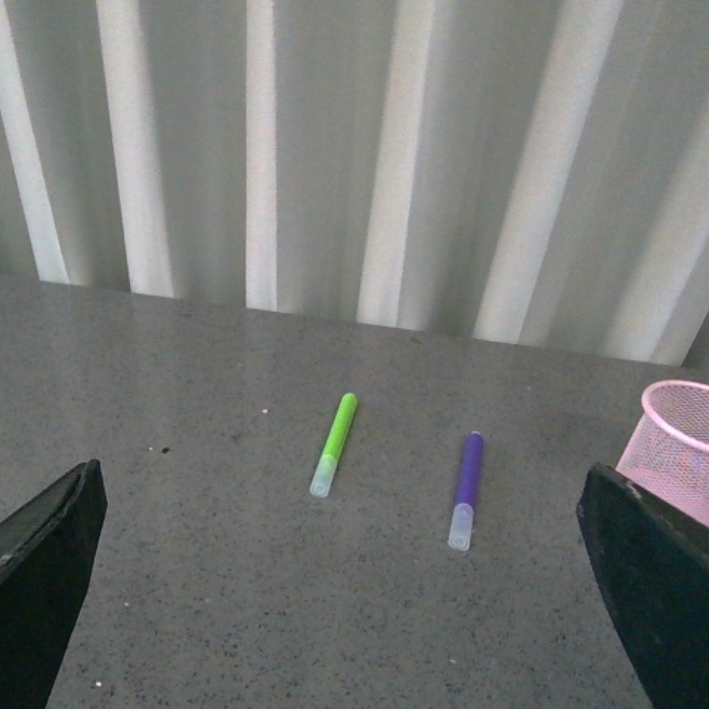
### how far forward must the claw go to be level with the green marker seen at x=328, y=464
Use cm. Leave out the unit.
30.9

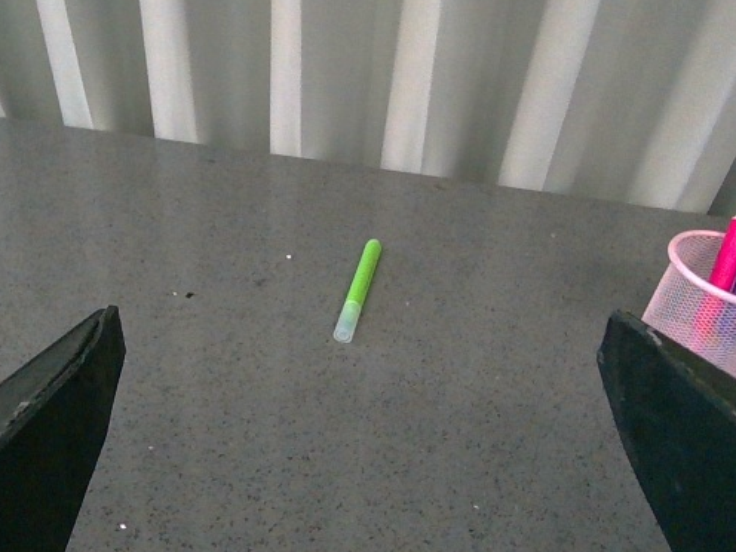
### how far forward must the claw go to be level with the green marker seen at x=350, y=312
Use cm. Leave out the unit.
30.9

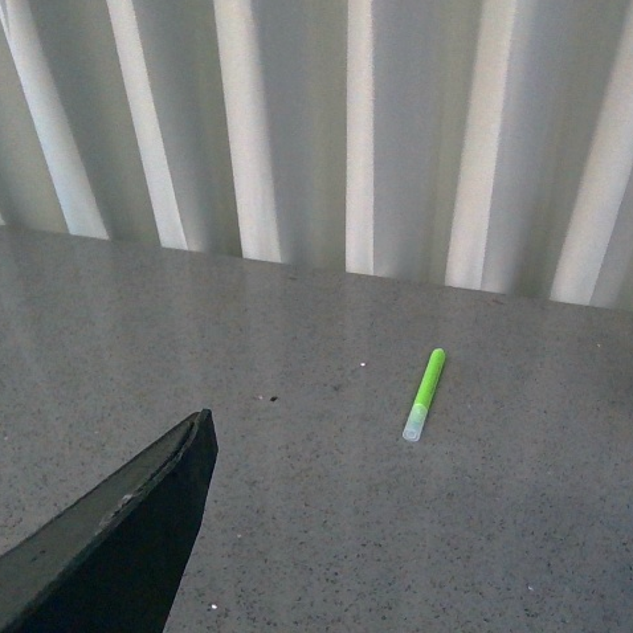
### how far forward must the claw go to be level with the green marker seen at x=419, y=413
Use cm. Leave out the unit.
30.9

